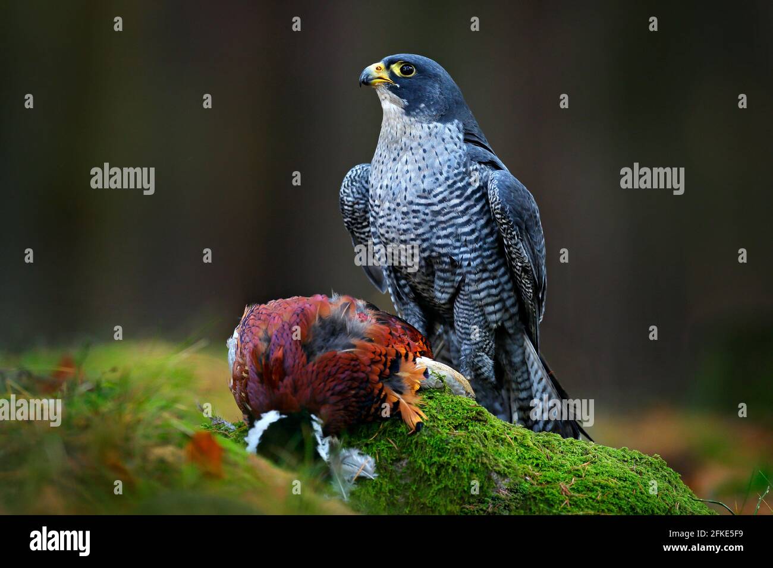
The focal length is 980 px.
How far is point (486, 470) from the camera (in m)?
0.807
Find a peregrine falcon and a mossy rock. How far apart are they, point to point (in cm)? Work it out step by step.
Peregrine falcon: at (455, 239), depth ≈ 100.7 cm
Mossy rock: at (506, 468), depth ≈ 81.1 cm
Gap in the image plane ≈ 20.0 cm
Depth gap = 100.7 - 81.1 = 19.6 cm
Distance = sqrt(gap in the image plane^2 + depth gap^2) = sqrt(20.0^2 + 19.6^2) = 28.0 cm
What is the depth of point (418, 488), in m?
0.800
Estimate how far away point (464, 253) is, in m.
1.012
